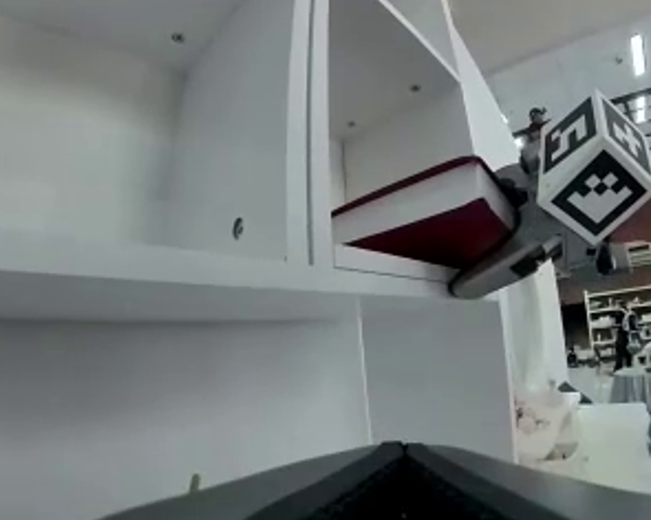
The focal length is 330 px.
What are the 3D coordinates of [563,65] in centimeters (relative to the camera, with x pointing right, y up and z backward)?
(332.5, 301.2, -377.6)

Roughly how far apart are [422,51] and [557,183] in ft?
0.94

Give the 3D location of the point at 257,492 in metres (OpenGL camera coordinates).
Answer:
(-0.019, -0.057, -0.073)

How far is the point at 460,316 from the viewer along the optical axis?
40.3 cm

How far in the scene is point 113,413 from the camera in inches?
11.32

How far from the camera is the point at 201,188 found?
286 mm

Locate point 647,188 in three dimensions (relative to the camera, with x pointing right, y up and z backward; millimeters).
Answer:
(212, 55, -159)

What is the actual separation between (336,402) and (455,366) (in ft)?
0.61

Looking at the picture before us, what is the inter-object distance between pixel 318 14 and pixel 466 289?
258 millimetres

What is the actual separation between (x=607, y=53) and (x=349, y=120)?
5.68 meters

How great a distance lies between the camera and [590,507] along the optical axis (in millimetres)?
47

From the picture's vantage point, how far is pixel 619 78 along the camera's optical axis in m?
3.51

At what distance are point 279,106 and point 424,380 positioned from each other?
38.7cm

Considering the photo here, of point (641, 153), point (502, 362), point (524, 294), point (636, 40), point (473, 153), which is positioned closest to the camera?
point (641, 153)

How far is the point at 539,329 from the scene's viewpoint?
1.20 meters

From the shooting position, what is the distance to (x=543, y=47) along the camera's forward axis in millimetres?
3713

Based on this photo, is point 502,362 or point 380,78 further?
point 380,78

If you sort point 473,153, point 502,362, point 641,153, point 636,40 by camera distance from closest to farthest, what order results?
1. point 641,153
2. point 502,362
3. point 473,153
4. point 636,40

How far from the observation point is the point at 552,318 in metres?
1.52

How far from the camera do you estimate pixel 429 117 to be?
459 mm

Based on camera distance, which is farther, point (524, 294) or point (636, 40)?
point (636, 40)

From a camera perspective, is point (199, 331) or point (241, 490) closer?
point (241, 490)

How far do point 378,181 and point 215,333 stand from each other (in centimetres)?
32.6
